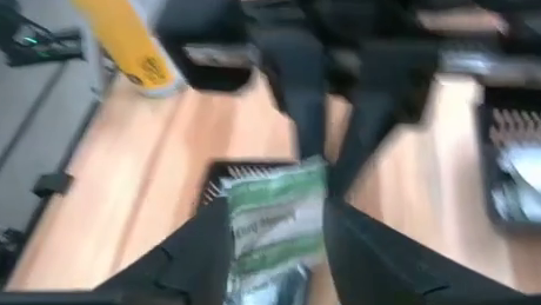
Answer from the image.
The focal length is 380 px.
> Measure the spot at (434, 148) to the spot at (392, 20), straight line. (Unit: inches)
9.3
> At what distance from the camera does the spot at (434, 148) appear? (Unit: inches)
15.0
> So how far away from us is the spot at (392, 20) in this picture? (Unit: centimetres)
17.7
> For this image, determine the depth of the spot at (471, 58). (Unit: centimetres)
16.6
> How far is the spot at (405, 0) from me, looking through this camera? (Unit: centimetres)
17.3
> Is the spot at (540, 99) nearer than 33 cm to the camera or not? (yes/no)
Yes.
